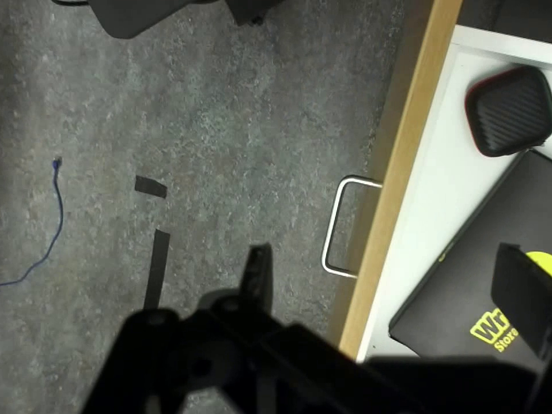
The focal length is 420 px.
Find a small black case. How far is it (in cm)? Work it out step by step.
Location: (509, 104)
Endpoints: (499, 74), (522, 149)
Apparent size = √((522 − 499)² + (149 − 74)²) = 78 px
Real size ≈ 7.5 cm
Distance = focal length × real size ÷ apparent size = 420 × 7.5 ÷ 78 = 40.4 cm
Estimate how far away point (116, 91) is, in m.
1.185
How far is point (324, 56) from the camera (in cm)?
108.8
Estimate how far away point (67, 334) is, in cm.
148.7
